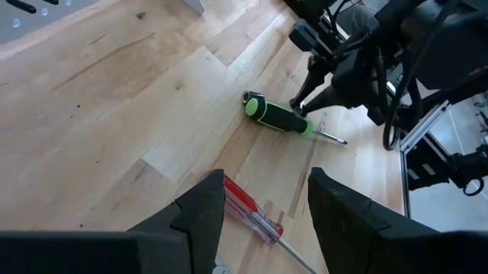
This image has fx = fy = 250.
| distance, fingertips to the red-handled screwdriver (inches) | 5.2 |
